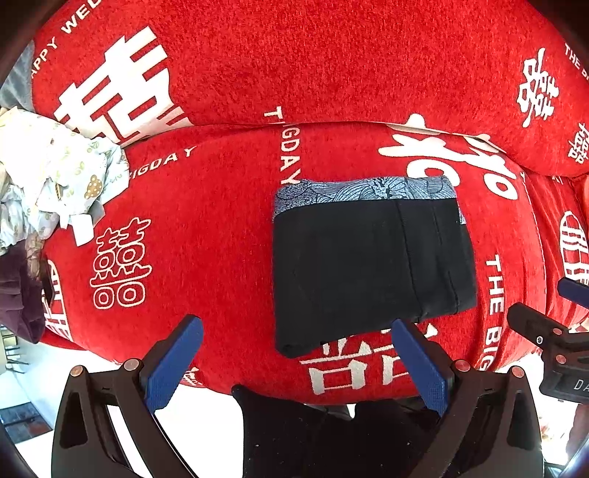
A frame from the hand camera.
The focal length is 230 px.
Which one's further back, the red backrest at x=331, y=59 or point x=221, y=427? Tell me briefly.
point x=221, y=427
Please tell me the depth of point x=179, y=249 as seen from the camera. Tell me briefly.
Roughly 353 millimetres.
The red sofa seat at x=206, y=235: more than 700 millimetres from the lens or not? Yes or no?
no
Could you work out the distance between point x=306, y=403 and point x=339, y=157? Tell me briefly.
416 millimetres
